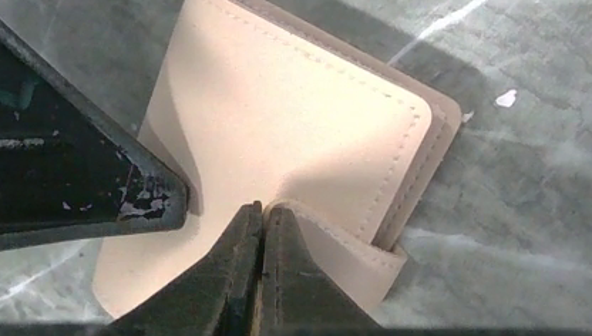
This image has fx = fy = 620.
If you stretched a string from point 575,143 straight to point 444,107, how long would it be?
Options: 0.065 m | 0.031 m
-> 0.031 m
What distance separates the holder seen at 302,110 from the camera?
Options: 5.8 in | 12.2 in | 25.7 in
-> 5.8 in
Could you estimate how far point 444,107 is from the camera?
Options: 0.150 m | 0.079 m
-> 0.150 m
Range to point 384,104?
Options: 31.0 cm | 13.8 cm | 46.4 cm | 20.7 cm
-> 13.8 cm
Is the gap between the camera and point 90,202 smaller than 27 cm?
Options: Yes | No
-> Yes
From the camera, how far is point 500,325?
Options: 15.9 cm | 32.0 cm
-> 15.9 cm
